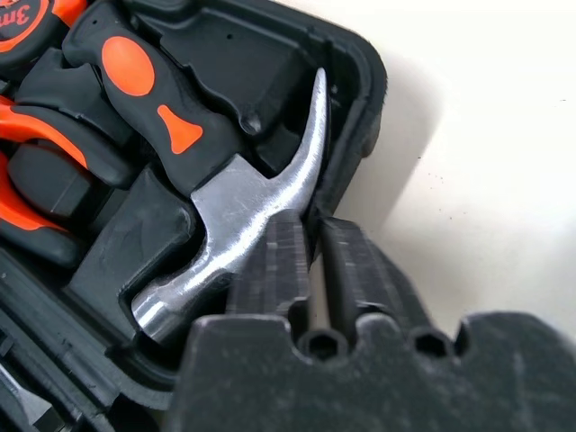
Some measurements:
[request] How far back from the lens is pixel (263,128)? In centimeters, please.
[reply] 10.3 cm.
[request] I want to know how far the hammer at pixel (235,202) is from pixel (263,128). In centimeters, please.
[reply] 2.4 cm.
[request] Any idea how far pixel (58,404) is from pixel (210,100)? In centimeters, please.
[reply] 9.4 cm.
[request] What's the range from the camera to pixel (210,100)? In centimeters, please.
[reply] 10.9 cm.
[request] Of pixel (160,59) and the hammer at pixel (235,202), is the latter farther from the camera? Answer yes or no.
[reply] No.
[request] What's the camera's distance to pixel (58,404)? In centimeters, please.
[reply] 9.2 cm.
